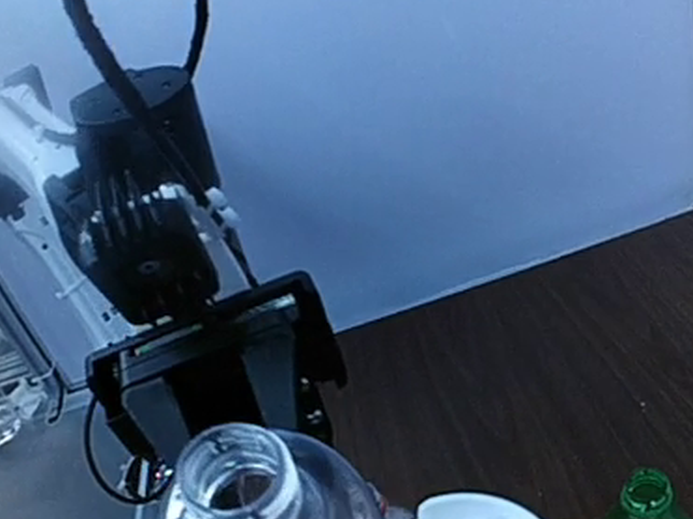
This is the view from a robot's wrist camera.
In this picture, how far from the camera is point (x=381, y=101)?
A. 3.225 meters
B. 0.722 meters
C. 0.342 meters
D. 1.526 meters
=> B
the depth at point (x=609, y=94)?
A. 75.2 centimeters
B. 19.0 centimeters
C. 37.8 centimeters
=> A
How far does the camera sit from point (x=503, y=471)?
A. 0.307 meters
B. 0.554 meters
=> B
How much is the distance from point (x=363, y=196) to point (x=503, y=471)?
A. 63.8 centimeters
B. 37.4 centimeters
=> B
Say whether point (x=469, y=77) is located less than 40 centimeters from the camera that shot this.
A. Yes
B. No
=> B
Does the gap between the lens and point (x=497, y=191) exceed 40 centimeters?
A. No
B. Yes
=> B
